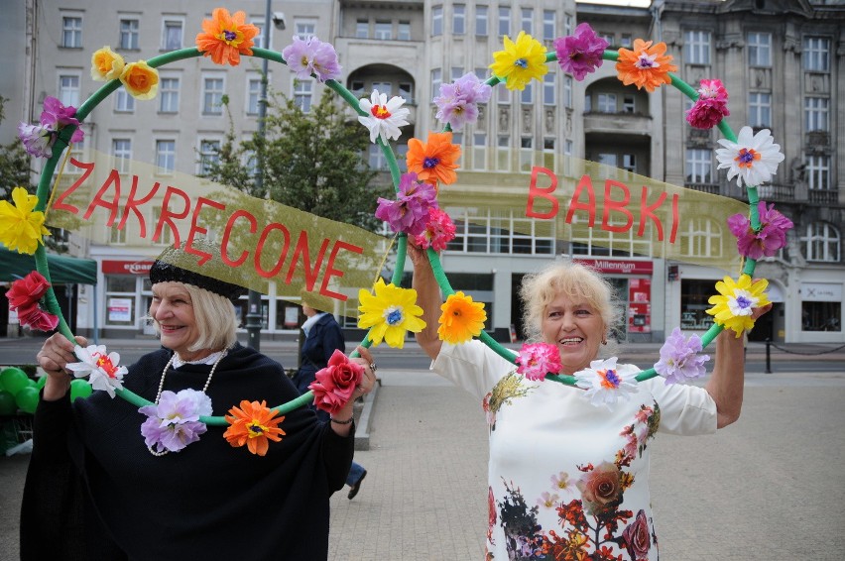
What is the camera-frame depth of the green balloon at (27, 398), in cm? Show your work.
Edges: (28, 386), (28, 413)
Real size across the view ≈ 30.3 cm
Apparent size = 413 − 386 = 27 px
Focal length ≈ 680 px
Distance from the camera = focal length × real size ÷ apparent size = 680 × 30.3 ÷ 27 = 763.1 cm
